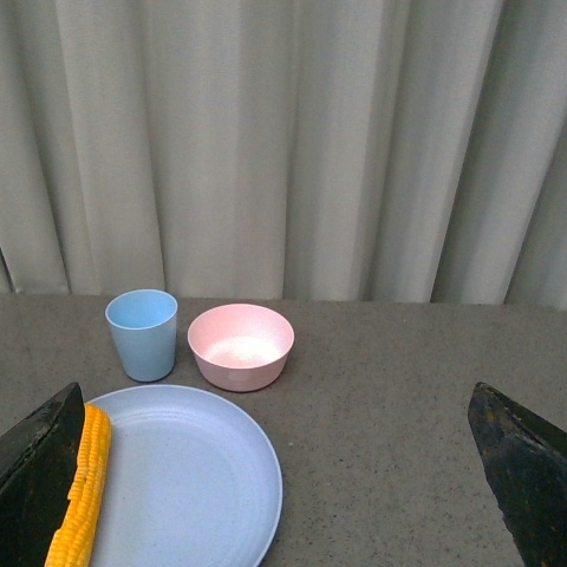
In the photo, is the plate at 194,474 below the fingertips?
Yes.

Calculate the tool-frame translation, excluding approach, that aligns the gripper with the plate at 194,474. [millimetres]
You'd move 39 mm to the left and 282 mm down.

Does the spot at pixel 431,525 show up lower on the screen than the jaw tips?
Yes.

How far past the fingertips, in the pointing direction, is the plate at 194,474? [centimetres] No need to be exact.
It's 20 cm.

